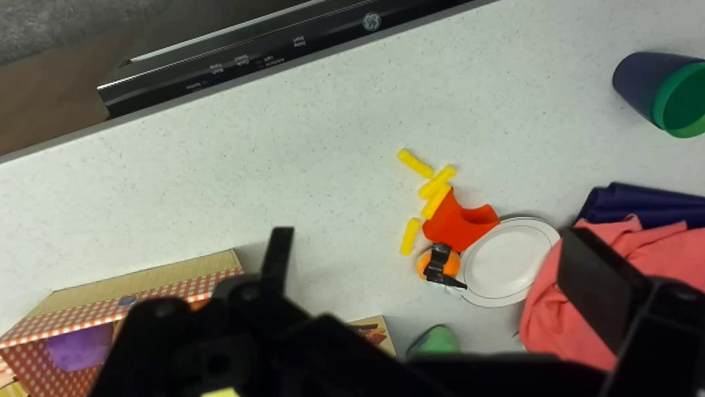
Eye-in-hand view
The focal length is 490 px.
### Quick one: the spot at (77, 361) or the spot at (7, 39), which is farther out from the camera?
The spot at (7, 39)

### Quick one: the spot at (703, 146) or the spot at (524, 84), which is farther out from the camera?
The spot at (703, 146)

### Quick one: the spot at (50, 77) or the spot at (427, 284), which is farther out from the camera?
The spot at (50, 77)

